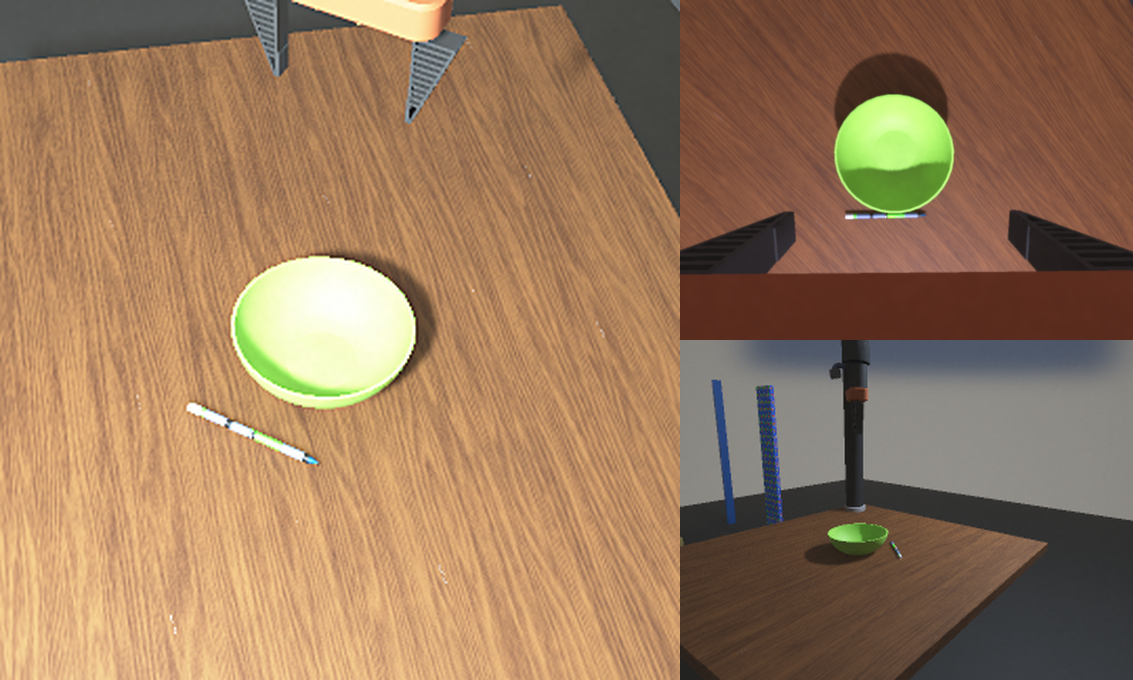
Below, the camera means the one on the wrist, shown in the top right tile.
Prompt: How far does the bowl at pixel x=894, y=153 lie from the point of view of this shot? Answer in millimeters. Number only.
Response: 485

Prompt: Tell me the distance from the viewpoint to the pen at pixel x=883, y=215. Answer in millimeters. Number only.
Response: 499

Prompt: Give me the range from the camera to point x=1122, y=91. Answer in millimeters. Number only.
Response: 483

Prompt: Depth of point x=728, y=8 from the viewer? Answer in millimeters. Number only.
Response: 445

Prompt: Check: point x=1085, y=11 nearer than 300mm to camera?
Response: Nope.

